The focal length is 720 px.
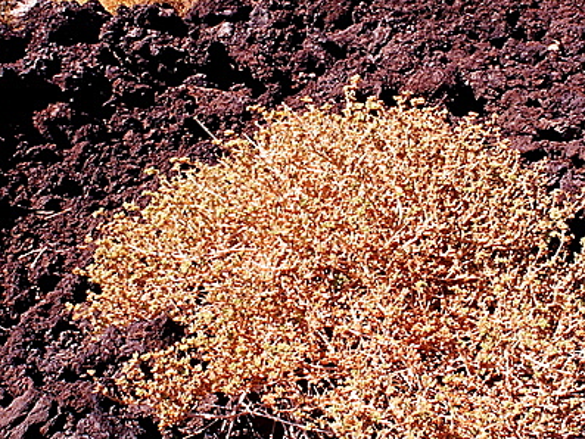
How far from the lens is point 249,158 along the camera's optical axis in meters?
3.02

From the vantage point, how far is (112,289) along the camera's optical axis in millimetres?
2666

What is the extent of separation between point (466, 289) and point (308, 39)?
8.48ft

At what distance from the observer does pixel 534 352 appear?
7.28 feet

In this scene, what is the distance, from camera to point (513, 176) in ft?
9.67

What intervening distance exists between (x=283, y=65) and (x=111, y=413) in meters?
2.48

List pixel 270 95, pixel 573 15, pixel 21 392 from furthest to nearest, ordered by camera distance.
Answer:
pixel 573 15 > pixel 270 95 > pixel 21 392

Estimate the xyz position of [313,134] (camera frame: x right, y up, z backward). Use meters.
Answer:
(0.09, 0.34, -2.89)

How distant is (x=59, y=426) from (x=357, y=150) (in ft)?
4.52

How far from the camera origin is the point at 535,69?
13.2 ft

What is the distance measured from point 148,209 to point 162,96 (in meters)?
1.29

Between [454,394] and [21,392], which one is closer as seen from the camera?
[454,394]

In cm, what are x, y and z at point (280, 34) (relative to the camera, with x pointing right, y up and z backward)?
(-7, 118, -455)

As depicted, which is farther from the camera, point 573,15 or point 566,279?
point 573,15

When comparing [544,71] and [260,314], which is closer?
[260,314]

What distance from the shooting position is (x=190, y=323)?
101 inches

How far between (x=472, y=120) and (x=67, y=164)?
1.95 m

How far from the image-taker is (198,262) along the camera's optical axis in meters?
2.60

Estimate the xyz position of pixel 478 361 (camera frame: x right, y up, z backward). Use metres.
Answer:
(0.56, -0.42, -2.18)

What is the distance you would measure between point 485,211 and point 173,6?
339cm

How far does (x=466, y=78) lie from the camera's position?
4.01 meters

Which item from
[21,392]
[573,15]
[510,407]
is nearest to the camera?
[510,407]

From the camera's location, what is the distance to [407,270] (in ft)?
7.98
